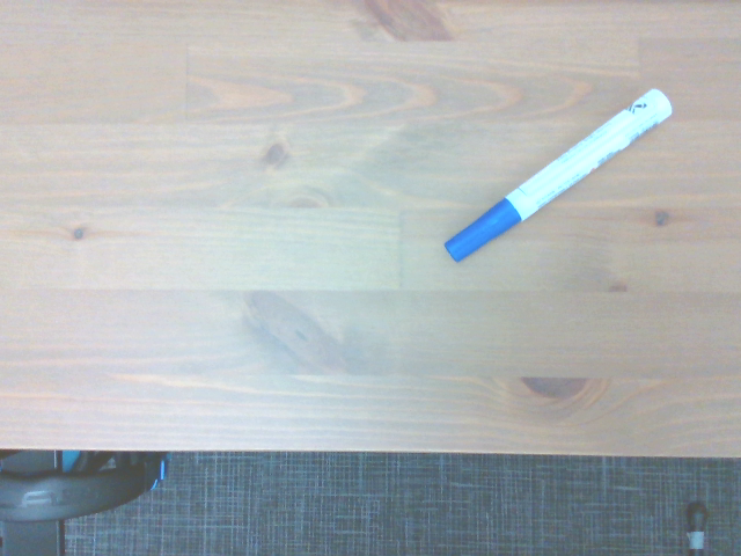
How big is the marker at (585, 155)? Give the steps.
True span ≈ 13.6 cm
Edge pixels: (450, 253), (666, 98)
Span in the image = √((666 − 450)² + (253 − 98)²) = 266 px
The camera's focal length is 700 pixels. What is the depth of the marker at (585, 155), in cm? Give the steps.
Depth = focal length × true span ÷ span in the image = 700 × 13.6 ÷ 266 = 35.8 cm
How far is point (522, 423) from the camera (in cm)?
37.0
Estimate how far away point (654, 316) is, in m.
0.371
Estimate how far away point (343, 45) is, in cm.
38.3
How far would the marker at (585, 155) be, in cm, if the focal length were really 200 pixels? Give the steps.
Depth = focal length × true span ÷ span in the image = 200 × 13.6 ÷ 266 = 10.2 cm
